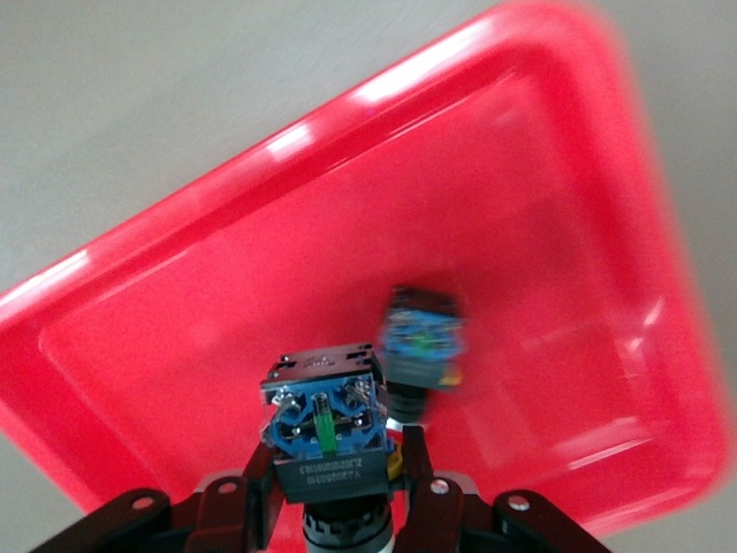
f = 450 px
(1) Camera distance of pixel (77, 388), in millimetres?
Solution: Close to 254 mm.
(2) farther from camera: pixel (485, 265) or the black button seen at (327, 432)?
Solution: Pixel (485, 265), by depth.
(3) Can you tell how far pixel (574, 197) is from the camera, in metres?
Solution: Estimated at 0.205 m.
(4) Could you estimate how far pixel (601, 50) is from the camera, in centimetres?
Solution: Looks like 16.0 cm.
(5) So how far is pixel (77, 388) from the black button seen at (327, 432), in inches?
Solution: Somewhere around 7.9 in.
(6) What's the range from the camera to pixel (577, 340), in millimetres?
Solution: I'd say 234 mm.
